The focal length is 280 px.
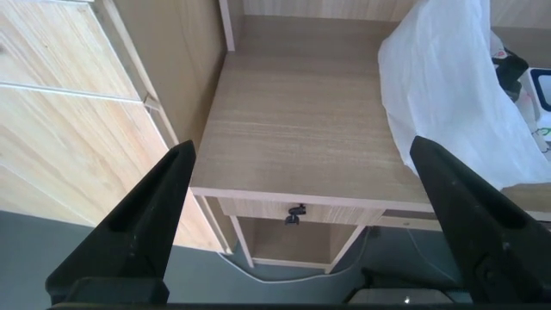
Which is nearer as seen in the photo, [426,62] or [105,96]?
[105,96]

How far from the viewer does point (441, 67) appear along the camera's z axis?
375 millimetres

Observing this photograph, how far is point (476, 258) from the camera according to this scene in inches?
3.42

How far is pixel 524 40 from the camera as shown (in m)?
0.62

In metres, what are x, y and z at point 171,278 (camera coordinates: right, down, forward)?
(-0.369, 0.423, 1.008)

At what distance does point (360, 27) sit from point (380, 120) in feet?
0.93

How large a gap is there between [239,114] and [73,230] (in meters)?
1.03

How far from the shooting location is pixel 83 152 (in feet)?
1.64

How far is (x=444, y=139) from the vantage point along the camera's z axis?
1.234ft

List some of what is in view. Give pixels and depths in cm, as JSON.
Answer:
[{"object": "bag", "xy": [448, 95], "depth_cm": 36.8}]

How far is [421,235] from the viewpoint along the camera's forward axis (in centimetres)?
109.3

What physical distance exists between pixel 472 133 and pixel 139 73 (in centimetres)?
41.2

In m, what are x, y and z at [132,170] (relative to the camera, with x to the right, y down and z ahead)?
(-0.267, 0.021, 0.526)

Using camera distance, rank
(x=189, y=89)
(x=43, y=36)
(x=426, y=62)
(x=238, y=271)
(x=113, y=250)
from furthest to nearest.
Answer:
(x=238, y=271) → (x=189, y=89) → (x=426, y=62) → (x=43, y=36) → (x=113, y=250)

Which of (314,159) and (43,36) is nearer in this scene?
(43,36)

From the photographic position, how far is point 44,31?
0.941 ft

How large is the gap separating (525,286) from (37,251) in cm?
142.0

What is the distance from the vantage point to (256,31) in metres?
0.62
